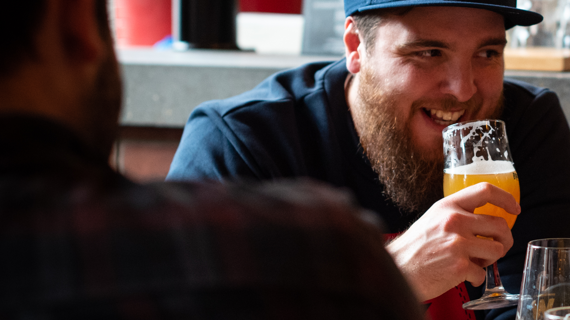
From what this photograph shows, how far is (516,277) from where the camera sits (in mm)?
1752

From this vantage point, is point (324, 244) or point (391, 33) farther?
point (391, 33)

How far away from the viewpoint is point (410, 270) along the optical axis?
58.1 inches

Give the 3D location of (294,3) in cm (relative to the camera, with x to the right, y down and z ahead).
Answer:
(3, -45, 347)

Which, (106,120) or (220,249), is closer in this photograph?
(220,249)

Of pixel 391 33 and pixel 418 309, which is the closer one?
pixel 418 309

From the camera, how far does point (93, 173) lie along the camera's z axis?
76 cm

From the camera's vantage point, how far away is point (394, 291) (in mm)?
750

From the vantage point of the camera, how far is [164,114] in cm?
257

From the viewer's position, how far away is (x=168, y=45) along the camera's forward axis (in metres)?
2.85

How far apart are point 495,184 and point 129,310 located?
958mm

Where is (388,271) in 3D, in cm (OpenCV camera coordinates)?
(6, 7, 76)

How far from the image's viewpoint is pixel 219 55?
263 centimetres

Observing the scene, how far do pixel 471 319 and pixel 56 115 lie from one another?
1.02m

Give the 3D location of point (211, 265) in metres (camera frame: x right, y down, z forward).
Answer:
(-0.04, 0.06, 0.69)

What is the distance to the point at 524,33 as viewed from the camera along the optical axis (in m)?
2.44

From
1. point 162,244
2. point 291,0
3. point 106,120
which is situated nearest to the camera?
point 162,244

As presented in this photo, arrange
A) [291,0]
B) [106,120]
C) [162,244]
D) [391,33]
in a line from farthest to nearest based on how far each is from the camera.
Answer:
[291,0] > [391,33] > [106,120] > [162,244]

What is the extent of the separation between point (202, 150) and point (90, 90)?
1.01 meters

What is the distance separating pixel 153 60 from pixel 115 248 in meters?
1.90

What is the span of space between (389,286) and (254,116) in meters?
1.10

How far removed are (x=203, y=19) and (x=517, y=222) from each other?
3.66 feet

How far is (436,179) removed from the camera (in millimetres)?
1845
